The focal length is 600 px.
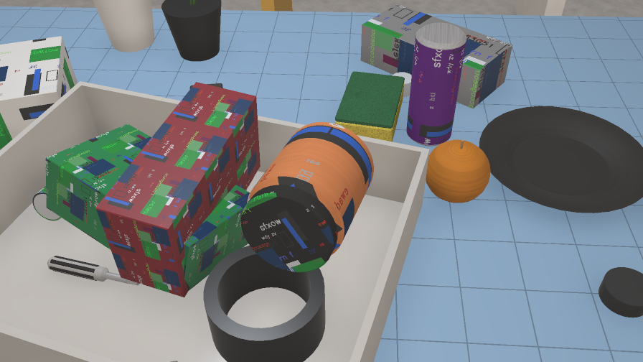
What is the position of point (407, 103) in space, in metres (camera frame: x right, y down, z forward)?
(0.111, -0.100, 0.765)

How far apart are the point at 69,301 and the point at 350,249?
0.26 m

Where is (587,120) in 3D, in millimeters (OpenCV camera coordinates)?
(314, -72, 706)

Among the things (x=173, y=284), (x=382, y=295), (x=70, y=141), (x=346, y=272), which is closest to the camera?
(x=382, y=295)

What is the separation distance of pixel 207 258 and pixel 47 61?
0.37 meters

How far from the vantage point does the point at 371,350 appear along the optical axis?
18.14 inches

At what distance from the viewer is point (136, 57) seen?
0.86 meters

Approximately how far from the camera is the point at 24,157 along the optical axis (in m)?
0.61

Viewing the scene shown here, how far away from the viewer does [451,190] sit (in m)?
0.59

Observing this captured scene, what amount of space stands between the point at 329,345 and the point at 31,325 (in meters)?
0.26

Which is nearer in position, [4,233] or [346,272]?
[346,272]

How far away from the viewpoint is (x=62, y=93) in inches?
27.73

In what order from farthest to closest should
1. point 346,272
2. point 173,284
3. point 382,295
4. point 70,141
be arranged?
point 70,141 > point 346,272 > point 173,284 > point 382,295

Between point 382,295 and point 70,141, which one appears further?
point 70,141

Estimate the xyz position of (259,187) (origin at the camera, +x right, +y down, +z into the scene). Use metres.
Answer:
(-0.049, 0.005, 0.472)

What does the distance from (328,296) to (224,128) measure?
0.577 ft

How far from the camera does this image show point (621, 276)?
1.747 feet

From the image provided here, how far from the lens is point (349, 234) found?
1.949 feet

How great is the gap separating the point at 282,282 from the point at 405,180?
0.17 meters

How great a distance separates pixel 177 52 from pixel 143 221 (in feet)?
1.57

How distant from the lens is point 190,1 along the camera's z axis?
0.81 metres

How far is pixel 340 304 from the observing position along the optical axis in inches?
20.93

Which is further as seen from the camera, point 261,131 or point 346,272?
point 261,131
